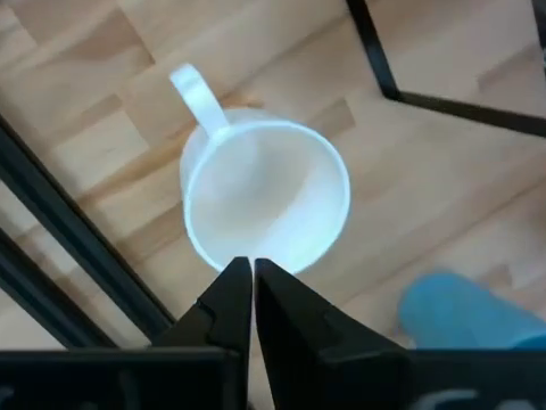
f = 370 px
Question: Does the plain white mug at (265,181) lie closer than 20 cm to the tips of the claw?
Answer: yes

